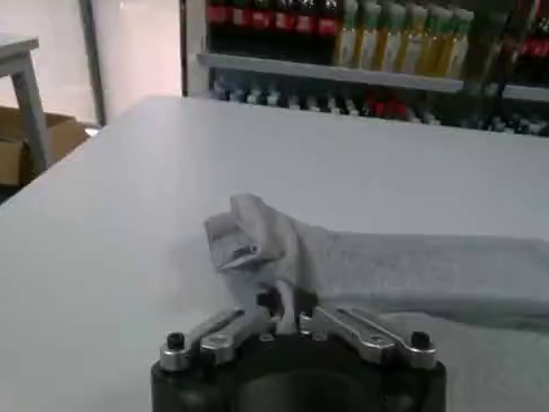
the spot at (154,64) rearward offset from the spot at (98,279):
62.4 in
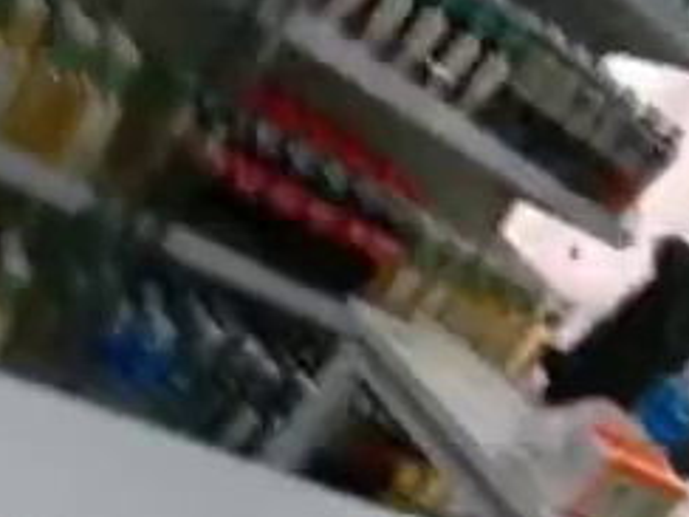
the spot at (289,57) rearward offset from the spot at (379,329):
12.4 in
